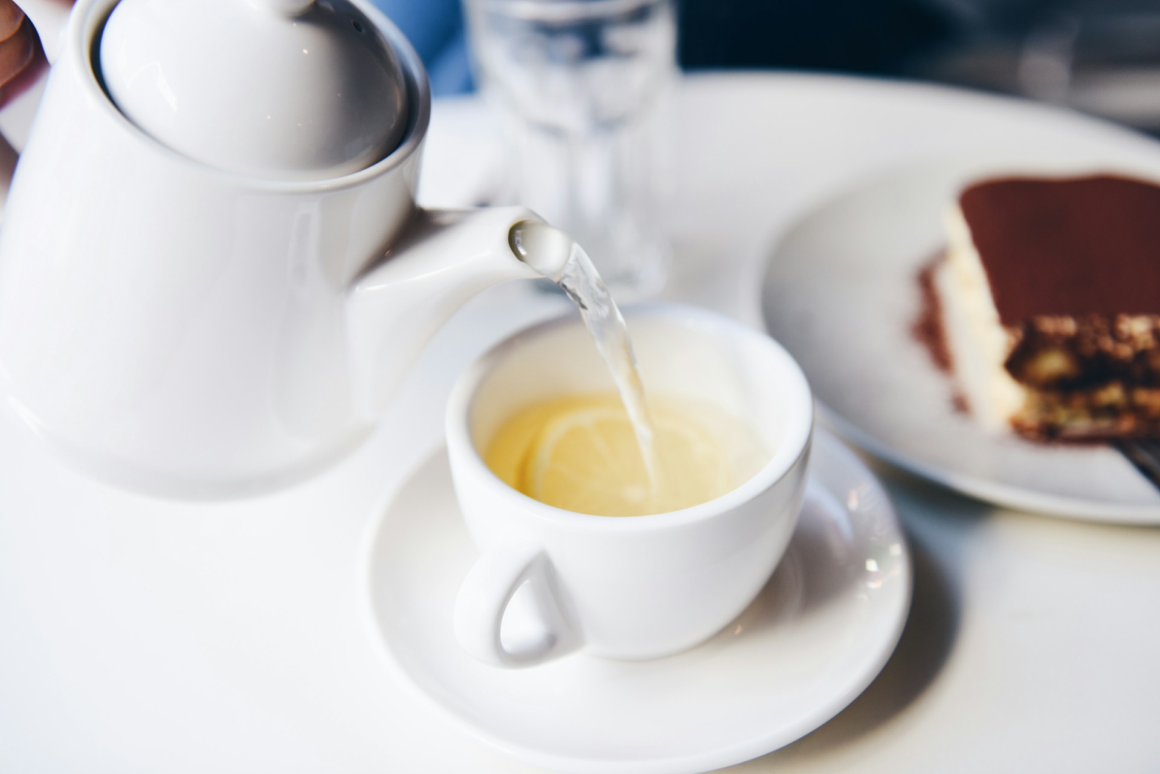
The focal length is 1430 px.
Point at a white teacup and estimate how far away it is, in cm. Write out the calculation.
Location: (624, 553)
Edges: (467, 650), (777, 344)
Size in pixels = √((777 - 467)² + (650 - 344)²) = 436 px
Real size ≈ 11.1 cm
Distance = focal length × real size / size in pixels = 1430 × 11.1 / 436 = 36.4 cm
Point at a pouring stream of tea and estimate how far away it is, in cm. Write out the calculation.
Location: (594, 316)
Edges: (534, 220), (657, 487)
Size in pixels = √((657 - 534)² + (487 - 220)²) = 294 px
Real size ≈ 7.7 cm
Distance = focal length × real size / size in pixels = 1430 × 7.7 / 294 = 37.5 cm
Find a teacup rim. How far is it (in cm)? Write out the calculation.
Location: (643, 521)
Edges: (448, 427), (813, 420)
Size in pixels = √((813 - 448)² + (427 - 420)²) = 365 px
Real size ≈ 9.5 cm
Distance = focal length × real size / size in pixels = 1430 × 9.5 / 365 = 37.2 cm
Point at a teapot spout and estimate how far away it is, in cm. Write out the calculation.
Location: (425, 292)
Edges: (353, 388), (501, 206)
Size in pixels = √((501 - 353)² + (388 - 206)²) = 235 px
Real size ≈ 5.8 cm
Distance = focal length × real size / size in pixels = 1430 × 5.8 / 235 = 35.3 cm
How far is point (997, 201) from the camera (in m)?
0.56
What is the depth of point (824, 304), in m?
0.55
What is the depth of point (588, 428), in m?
0.43
